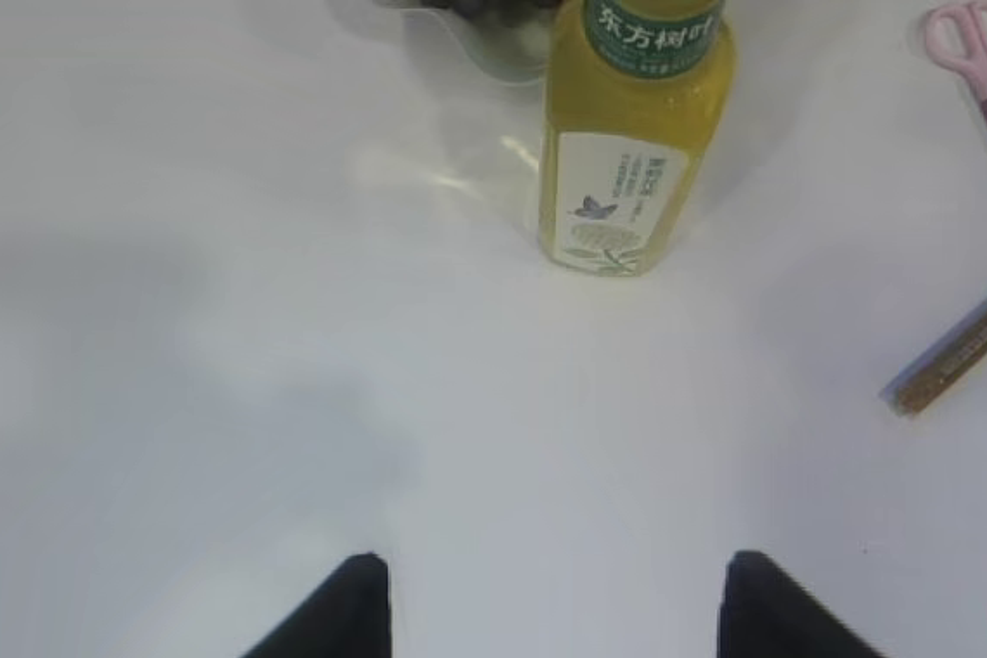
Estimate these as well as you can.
1. Assuming identical actual sizes, which would cover fewer pixels: the bottle near [639, 73] or the pink scissors?
The pink scissors.
2. If the gripper always grabs whichever remaining object is closest to the camera, would it grab the pink scissors later than the bottle near [639, 73]?
Yes.
3. In a sideways sweep starting at the far left edge of the camera view, does the gripper line up with the pink scissors before or after its current spot?
After.
4. Suppose the image is mirrored across its horizontal midline. Is the pink scissors then left or right of centre?
Right.
